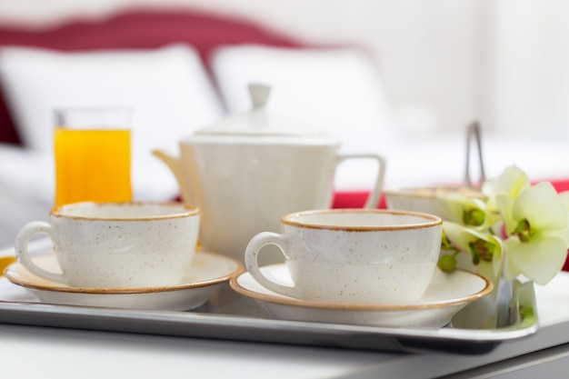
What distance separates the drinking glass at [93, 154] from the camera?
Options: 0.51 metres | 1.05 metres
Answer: 1.05 metres
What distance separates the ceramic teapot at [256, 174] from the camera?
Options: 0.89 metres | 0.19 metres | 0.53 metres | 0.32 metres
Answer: 0.89 metres
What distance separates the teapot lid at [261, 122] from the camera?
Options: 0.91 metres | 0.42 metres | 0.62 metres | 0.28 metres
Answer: 0.91 metres
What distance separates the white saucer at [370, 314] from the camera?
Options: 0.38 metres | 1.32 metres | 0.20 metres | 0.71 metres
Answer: 0.71 metres
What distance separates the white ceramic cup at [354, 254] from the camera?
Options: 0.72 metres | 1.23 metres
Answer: 0.72 metres
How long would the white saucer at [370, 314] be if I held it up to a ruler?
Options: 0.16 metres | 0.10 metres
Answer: 0.16 metres
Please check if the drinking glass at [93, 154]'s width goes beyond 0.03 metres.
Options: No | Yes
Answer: Yes
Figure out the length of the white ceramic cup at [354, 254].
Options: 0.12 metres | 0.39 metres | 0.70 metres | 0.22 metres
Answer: 0.12 metres
